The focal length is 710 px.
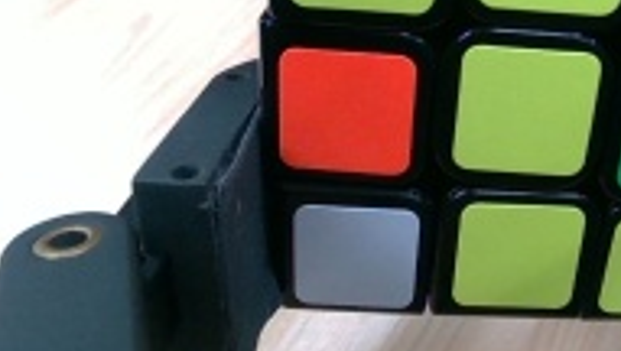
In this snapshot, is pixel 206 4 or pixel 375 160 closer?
pixel 375 160

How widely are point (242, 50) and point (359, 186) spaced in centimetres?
23.4

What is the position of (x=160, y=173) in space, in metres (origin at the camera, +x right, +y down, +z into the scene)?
(-0.015, 0.000, 0.076)

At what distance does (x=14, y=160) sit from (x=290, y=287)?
0.768 feet

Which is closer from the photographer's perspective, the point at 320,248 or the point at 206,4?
the point at 320,248

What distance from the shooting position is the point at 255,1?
33.6 centimetres

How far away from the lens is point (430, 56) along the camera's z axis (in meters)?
0.077

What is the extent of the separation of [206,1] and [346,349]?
0.673ft

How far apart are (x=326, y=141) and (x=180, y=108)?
21.8 cm

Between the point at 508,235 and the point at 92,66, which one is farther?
the point at 92,66

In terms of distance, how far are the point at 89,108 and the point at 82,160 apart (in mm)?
32

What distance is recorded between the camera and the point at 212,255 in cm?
7.6

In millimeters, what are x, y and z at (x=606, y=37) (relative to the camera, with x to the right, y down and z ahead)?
(33, -15, 74)

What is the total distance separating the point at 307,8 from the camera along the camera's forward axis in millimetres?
76

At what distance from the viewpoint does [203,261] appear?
7.6 cm

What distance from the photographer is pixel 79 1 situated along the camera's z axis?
378 millimetres

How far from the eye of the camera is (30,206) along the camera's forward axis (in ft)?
0.913

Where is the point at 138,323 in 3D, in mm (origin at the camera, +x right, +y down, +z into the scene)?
(-14, 12, 64)

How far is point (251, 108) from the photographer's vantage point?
0.090m

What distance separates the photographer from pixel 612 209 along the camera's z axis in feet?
0.269
